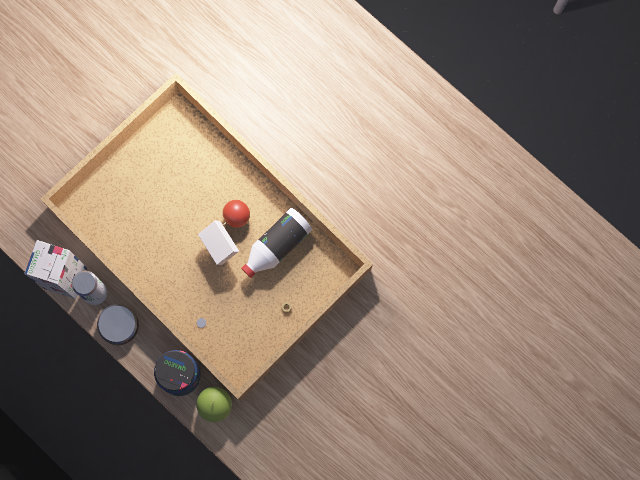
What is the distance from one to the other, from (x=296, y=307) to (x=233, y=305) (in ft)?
0.445

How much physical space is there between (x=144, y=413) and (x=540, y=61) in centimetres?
158.4

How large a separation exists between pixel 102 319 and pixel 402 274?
0.650m

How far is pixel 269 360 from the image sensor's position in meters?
2.473

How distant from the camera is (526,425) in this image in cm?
252.8

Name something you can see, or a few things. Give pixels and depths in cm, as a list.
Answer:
- box (218, 242): 252.3 cm

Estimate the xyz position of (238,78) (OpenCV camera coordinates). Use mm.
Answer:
(-183, -362, 2675)

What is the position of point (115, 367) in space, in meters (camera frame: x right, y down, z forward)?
(-0.588, 0.367, 3.430)

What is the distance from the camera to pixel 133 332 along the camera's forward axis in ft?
8.279

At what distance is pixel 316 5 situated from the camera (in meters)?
2.712

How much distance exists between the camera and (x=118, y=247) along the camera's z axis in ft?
8.500

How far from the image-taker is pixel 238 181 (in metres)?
2.624

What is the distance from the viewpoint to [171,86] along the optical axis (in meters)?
2.601

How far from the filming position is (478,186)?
103.60 inches

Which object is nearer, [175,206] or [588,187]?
[175,206]

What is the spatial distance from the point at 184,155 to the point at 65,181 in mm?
267
